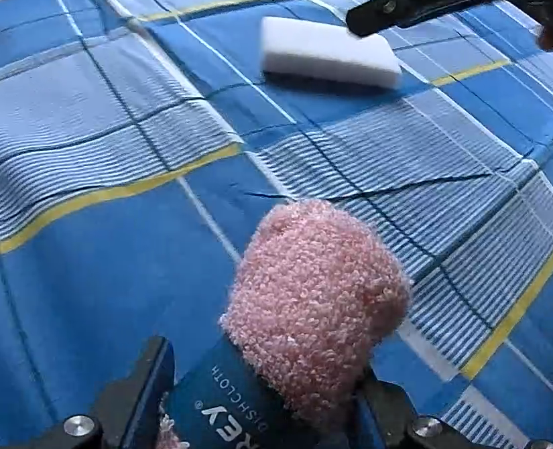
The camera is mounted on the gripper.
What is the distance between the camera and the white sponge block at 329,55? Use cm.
I'd say 25.7 centimeters.
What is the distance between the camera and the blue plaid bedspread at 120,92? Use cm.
I'd say 22.5 centimeters.
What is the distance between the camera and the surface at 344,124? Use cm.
I'd say 24.1 centimeters.
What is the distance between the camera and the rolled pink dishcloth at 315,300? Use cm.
I'd say 9.9 centimeters.
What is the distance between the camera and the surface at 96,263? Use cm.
I'd say 15.8 centimeters.
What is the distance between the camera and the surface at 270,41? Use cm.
I'd say 25.5 centimeters.
